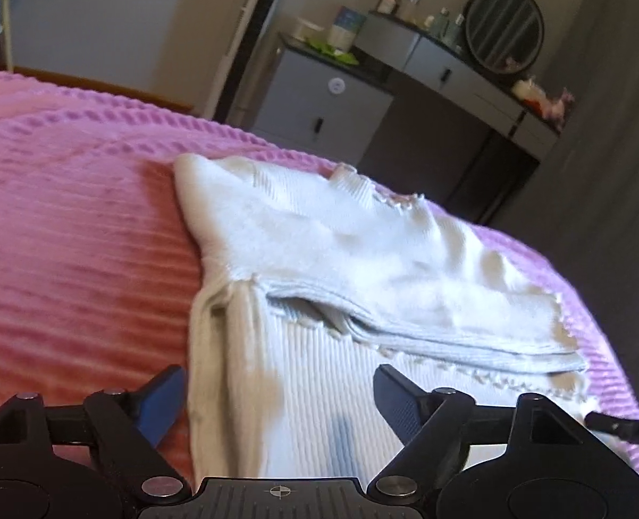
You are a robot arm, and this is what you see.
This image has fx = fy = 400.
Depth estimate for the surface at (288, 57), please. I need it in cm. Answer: 111.6
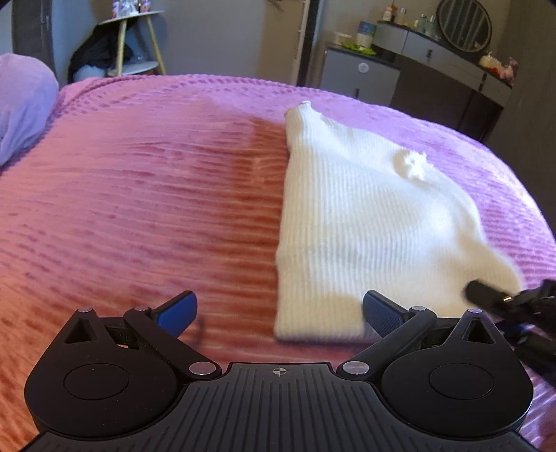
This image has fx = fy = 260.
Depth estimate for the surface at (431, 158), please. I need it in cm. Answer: 32.6
